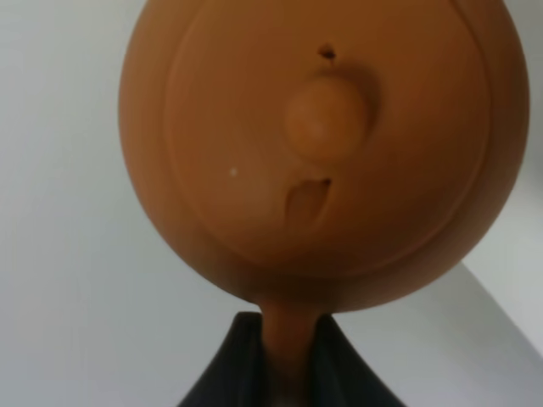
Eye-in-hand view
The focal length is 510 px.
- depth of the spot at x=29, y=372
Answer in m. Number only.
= 0.326
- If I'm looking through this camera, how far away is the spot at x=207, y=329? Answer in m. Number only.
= 0.322
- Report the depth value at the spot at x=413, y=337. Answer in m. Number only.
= 0.342
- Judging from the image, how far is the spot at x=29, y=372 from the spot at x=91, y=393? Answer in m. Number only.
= 0.040
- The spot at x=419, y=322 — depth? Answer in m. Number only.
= 0.336
